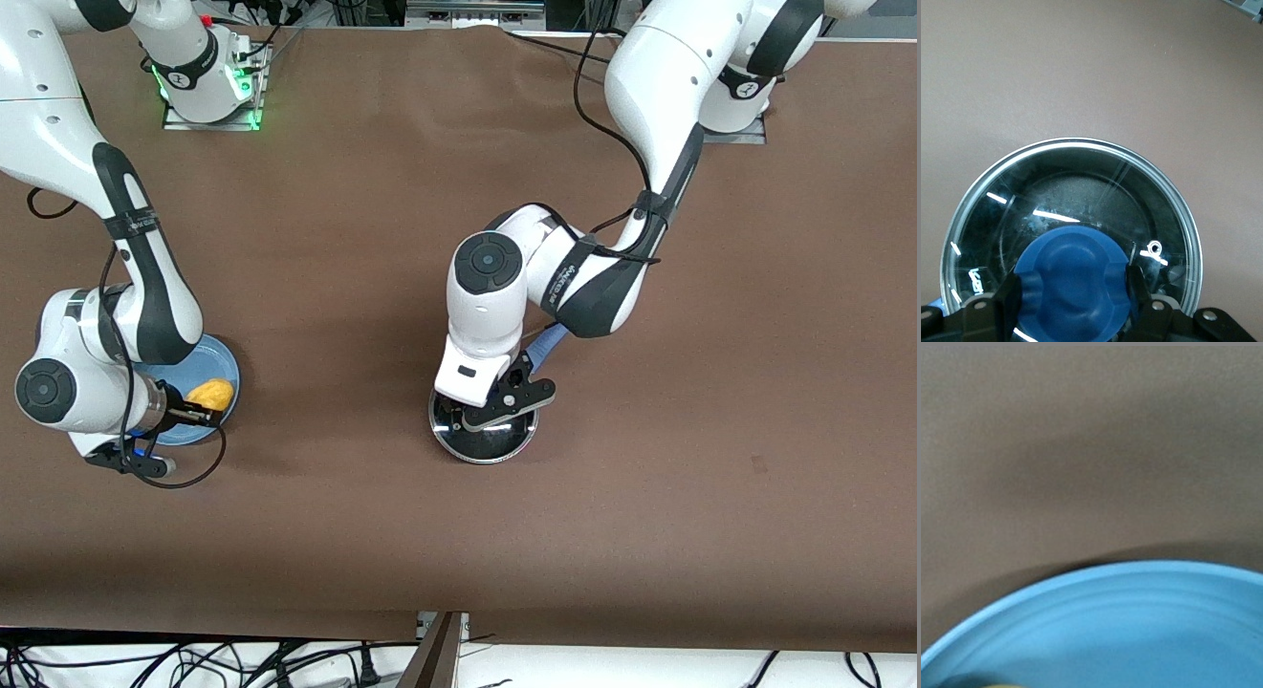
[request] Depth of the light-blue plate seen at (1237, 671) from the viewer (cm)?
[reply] 18.3
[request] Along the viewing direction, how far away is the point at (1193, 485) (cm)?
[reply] 17.6
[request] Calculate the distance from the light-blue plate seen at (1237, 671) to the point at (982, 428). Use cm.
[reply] 11.9
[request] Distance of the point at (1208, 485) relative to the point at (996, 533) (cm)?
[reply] 7.1
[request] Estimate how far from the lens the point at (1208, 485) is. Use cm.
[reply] 17.7
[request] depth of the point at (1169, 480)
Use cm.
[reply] 17.5
